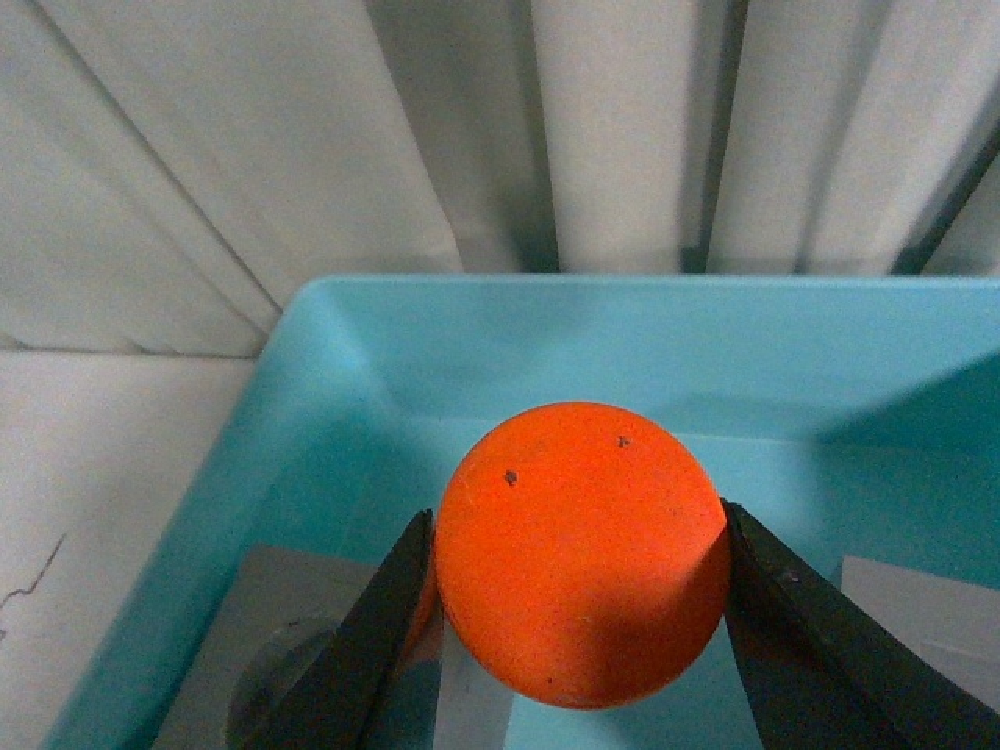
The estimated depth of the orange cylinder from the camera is 9 centimeters.
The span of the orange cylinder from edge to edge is 4 centimeters.
